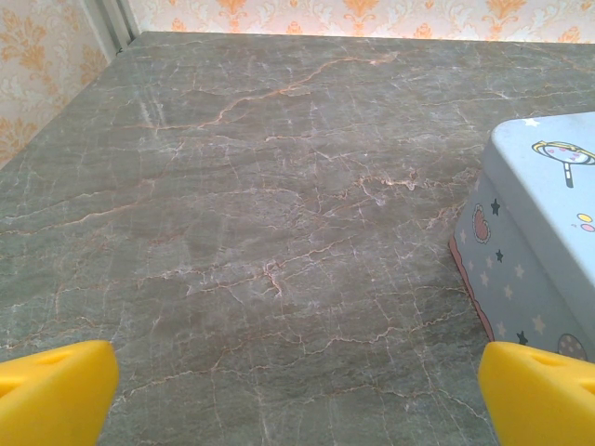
(1) What's the left-right and up-down distance between where the gripper is pointing and the tin at column 540, row 242 in centimeters? Round it. Return JSON. Positive means left and down.
Solution: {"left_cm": -8, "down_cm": -1}
(2) Give me the depth of the tin at column 540, row 242. I need it in centimeters. Round it. Return JSON.
Solution: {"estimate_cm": 12}
